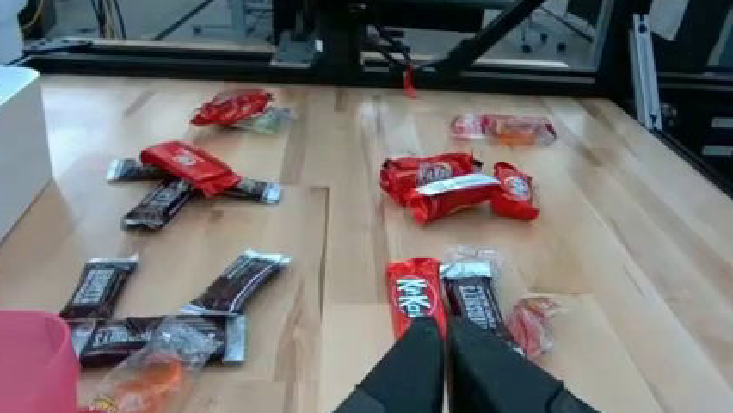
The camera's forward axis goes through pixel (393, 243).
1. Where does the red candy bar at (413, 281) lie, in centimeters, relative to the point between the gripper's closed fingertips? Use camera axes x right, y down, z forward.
(0.2, 0.4, 22.7)
